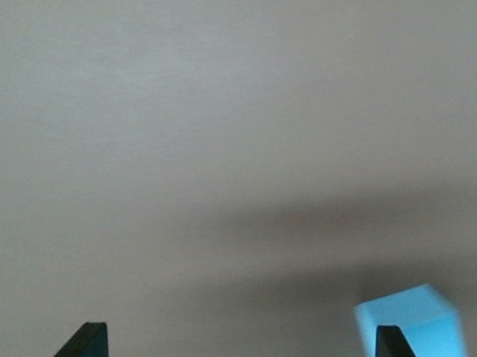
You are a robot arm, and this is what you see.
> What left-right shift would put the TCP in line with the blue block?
12.2 centimeters right, roughly.
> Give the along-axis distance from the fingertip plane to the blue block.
Approx. 17.1 centimeters.
